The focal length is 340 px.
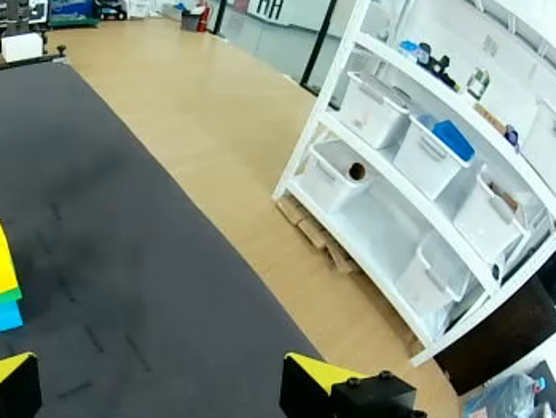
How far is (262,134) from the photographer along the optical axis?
226.0cm

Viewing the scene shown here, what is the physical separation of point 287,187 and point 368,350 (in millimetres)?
883

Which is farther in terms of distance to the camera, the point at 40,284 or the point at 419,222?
the point at 419,222

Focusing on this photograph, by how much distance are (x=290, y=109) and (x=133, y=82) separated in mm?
1294

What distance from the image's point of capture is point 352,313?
1.461 m

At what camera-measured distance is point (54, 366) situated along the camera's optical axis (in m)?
0.239

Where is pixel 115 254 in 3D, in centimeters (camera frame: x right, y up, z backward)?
(-18.9, -5.3, -36.1)

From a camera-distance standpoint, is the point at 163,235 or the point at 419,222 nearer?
the point at 163,235

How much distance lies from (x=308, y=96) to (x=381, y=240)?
2.008 metres

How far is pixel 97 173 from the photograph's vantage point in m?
0.444

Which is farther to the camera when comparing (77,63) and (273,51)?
(273,51)

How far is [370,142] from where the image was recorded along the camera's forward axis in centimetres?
138.9

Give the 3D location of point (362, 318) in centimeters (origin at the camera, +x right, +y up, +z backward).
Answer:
(41.1, -47.8, -146.8)

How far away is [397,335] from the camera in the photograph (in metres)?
1.481

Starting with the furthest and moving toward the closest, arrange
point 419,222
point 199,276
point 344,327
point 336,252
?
point 419,222, point 336,252, point 344,327, point 199,276

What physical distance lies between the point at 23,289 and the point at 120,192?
20.0 cm

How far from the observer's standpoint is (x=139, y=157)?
0.505m

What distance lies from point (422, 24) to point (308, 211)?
3.893 ft

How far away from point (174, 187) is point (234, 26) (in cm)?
373.1

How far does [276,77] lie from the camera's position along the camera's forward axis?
3289 mm

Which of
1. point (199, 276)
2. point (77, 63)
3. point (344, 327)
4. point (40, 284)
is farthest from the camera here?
point (77, 63)

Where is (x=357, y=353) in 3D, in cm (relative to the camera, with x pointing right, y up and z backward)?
(37.1, -58.6, -132.0)

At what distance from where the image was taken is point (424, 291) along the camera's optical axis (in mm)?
1371
